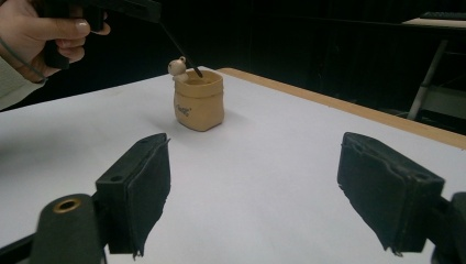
Hey, how wide's the small tan pot at x=198, y=99 in inches? Return JSON. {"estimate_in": 3.0}
